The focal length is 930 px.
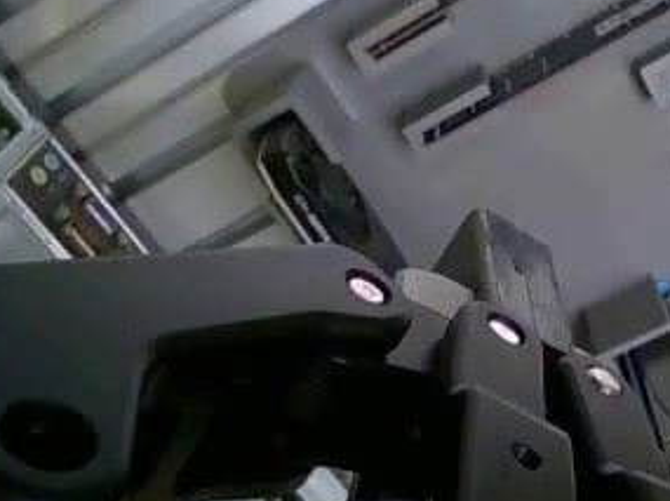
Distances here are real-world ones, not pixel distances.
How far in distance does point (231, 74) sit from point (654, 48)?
0.159 m

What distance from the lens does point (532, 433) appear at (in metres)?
0.095

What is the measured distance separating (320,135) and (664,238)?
14.9 centimetres

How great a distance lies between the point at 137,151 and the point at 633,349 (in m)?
0.215

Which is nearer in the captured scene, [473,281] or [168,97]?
[473,281]

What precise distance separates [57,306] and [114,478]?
2.0 cm

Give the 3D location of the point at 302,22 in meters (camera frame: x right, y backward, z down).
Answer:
(-0.011, -0.350, -0.083)

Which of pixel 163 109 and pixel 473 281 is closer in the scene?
pixel 473 281

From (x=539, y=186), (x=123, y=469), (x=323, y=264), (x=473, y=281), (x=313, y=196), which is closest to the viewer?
(x=123, y=469)

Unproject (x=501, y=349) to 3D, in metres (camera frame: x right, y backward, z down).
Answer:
(0.021, -0.113, 0.012)

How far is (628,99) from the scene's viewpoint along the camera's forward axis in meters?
0.346

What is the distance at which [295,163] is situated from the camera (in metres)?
0.307

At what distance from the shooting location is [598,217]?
1.214 feet

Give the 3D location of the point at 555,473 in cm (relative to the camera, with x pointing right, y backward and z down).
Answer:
(2.2, -9.0, 2.2)

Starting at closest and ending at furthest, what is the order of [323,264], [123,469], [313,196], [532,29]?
[123,469] → [323,264] → [313,196] → [532,29]

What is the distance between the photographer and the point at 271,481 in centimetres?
10.2

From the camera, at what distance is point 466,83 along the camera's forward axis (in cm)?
34.3

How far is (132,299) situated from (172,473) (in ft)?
0.061

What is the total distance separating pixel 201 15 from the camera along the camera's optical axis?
35.8 centimetres

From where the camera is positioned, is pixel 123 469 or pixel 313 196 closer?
pixel 123 469

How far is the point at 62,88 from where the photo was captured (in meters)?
0.378

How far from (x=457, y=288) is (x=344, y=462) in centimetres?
3.7

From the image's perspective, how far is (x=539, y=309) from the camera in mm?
136
